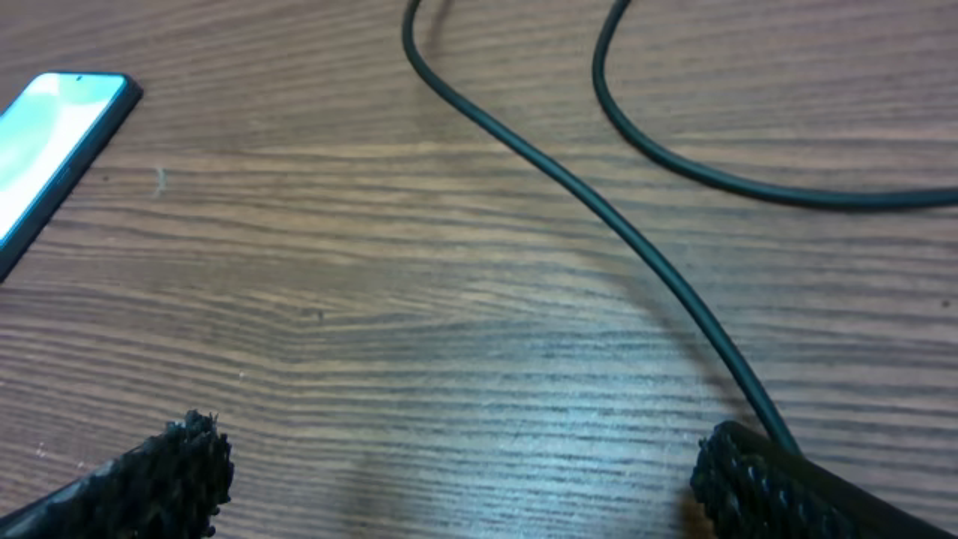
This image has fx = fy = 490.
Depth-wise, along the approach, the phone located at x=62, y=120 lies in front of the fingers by 0.18 m.
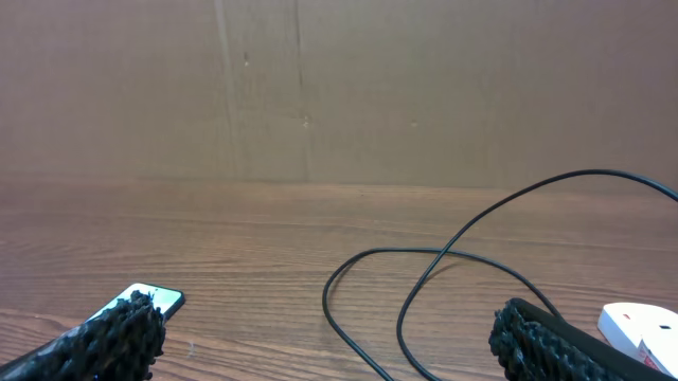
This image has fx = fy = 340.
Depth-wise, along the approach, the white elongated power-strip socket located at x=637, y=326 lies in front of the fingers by 0.14 m.
